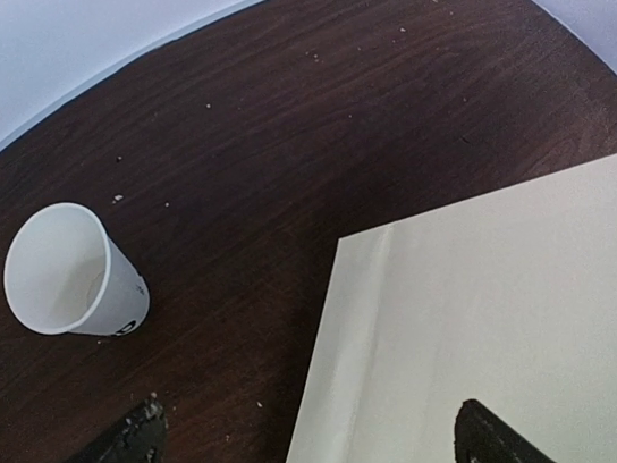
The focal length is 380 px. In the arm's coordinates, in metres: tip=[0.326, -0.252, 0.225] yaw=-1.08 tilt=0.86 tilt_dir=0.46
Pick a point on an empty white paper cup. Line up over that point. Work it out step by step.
Empty white paper cup: pixel (73, 272)
Where the gripper would land: (300, 403)
Gap right in the picture ≈ -0.190 m
Gap up in the picture ≈ 0.087 m
Picture right, in the arm's axes = (cos(yaw), sin(yaw)) = (cos(-1.08), sin(-1.08)) = (0.471, -0.882)
Picture up, in the arm's axes = (-sin(yaw), cos(yaw)) = (0.882, 0.471)
Move = gap right · picture right + gap up · picture up = -0.190 · (0.471, -0.882) + 0.087 · (0.882, 0.471) = (-0.013, 0.209) m
New position = tip + move = (0.326, -0.252) + (-0.013, 0.209) = (0.313, -0.043) m
Distance to move = √((-0.013)² + 0.209²) = 0.209 m
Lined up before the move (within 0.02 m)? 0.209 ≥ 0.02, so no
